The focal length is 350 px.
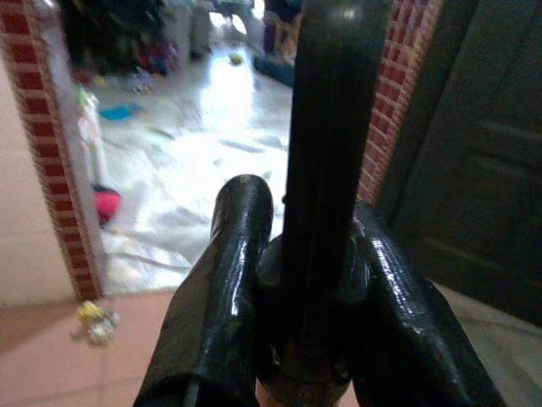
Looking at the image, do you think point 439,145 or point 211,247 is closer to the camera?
point 211,247

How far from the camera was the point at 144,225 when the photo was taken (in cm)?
130.2

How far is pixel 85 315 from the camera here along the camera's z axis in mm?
936

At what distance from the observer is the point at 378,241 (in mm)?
70

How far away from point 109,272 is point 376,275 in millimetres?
1184

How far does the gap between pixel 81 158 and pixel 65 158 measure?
0.09 metres

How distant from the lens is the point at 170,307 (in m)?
0.06

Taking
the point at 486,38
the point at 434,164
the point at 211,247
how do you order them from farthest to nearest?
the point at 434,164 → the point at 486,38 → the point at 211,247

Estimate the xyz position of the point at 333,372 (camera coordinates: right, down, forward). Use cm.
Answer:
(1.2, 3.4, 7.0)

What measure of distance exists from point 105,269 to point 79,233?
0.721 ft

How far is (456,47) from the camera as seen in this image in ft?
2.90

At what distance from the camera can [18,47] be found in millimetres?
636

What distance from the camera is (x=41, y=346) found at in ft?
2.91

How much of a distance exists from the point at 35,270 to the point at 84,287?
12.8 cm

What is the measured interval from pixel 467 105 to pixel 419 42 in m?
0.21

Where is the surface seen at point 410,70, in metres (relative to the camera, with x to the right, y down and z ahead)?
(0.362, -0.349, 0.905)

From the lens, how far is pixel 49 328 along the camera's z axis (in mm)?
925

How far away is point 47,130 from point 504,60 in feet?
3.54

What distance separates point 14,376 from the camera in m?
0.83

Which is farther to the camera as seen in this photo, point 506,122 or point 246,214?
point 506,122

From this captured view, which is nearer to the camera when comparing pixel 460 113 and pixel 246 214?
pixel 246 214

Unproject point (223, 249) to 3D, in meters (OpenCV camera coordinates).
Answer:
(-0.009, 0.009, 0.067)

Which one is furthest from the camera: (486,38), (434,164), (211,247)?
(434,164)
